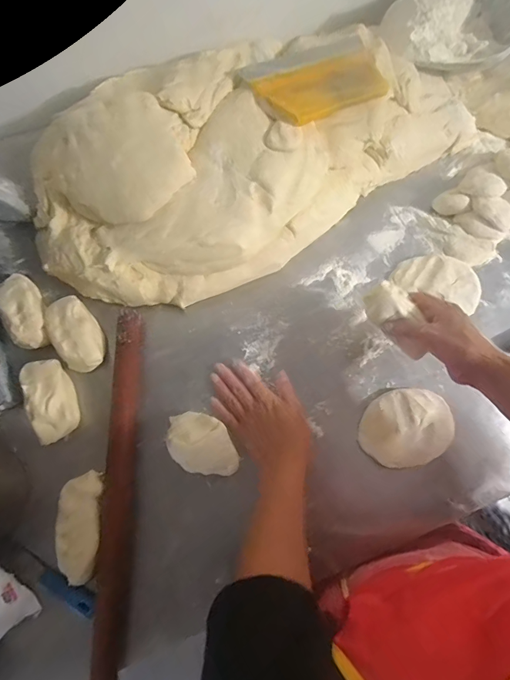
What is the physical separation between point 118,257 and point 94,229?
64 millimetres

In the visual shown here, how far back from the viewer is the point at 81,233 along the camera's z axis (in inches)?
20.92

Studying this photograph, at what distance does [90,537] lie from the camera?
457 millimetres

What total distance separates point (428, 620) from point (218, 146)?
53.0cm

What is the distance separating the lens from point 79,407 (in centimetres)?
52.8

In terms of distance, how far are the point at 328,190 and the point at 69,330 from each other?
15.94 inches

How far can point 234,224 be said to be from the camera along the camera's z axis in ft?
1.65

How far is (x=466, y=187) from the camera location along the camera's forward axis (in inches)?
22.39

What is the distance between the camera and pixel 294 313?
56.0 centimetres

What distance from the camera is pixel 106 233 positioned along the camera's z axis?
20.63 inches

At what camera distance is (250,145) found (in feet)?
1.67

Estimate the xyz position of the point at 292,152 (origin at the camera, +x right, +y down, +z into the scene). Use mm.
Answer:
(48, -242, 505)

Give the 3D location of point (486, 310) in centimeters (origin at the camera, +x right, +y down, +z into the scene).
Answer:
(32.7, -4.2, 55.3)

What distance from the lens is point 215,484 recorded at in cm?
49.6

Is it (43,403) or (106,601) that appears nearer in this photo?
(106,601)

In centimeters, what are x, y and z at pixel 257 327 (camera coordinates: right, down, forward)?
(0.3, -1.7, 55.4)

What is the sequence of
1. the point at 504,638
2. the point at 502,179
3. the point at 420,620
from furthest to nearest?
the point at 502,179 > the point at 420,620 > the point at 504,638

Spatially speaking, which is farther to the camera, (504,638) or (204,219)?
(204,219)

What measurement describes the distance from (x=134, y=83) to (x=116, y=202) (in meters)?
0.19

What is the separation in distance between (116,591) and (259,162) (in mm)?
548

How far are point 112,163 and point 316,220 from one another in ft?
0.92

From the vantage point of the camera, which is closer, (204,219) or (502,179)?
(204,219)

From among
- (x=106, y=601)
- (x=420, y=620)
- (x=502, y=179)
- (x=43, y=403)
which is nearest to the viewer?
(x=420, y=620)
